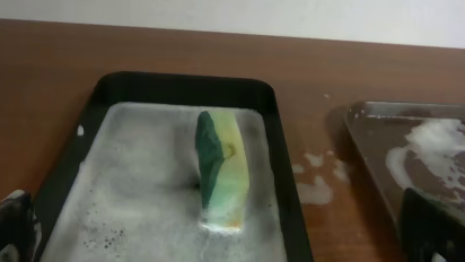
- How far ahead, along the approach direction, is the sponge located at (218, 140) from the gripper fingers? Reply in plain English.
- Roughly 18.5 cm.
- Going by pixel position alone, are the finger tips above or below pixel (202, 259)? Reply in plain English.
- In the photo, the finger tips are above pixel (202, 259).
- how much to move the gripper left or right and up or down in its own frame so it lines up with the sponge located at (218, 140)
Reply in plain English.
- Move the gripper 0.2 cm to the left and 10.9 cm down.
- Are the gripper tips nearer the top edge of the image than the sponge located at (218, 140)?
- No.
